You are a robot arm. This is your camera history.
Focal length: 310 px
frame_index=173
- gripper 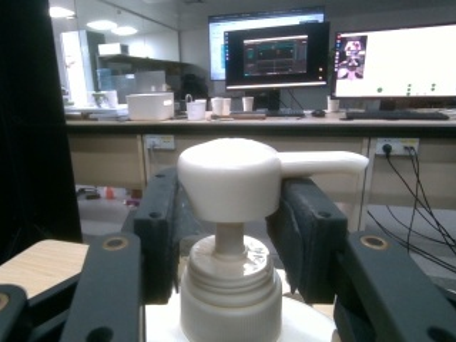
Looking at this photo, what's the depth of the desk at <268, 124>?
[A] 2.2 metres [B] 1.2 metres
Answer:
[B]
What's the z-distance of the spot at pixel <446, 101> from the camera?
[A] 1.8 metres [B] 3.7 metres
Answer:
[A]
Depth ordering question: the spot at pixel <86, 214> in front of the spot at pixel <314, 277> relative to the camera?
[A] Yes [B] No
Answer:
[B]
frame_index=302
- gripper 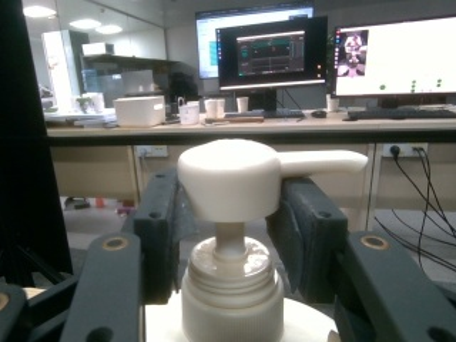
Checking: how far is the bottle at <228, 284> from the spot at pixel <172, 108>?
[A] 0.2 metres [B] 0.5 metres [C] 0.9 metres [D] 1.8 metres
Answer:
[D]
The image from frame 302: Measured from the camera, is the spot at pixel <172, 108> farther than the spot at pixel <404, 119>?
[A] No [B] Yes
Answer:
[B]
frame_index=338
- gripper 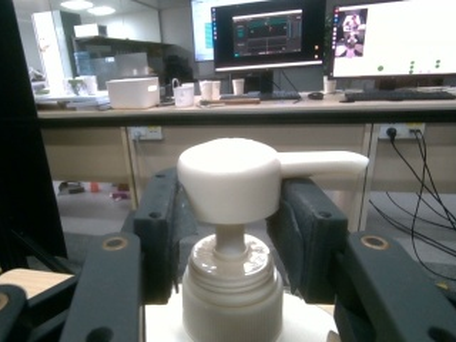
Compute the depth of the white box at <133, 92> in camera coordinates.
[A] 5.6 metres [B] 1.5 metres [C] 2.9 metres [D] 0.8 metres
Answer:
[B]
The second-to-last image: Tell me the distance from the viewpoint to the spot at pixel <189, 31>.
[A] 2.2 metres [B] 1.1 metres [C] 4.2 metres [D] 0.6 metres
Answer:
[C]
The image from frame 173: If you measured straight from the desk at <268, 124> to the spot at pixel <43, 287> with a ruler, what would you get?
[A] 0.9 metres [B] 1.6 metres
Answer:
[A]
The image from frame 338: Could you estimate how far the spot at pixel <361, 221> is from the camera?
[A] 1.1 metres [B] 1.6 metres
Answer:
[B]
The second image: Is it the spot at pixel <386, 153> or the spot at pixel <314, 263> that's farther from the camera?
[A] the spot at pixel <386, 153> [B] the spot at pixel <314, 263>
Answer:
[A]
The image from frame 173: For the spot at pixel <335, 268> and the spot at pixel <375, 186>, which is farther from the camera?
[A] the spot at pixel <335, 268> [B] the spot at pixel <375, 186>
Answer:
[B]
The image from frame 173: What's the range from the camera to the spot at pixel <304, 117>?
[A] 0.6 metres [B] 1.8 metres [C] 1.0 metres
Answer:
[B]
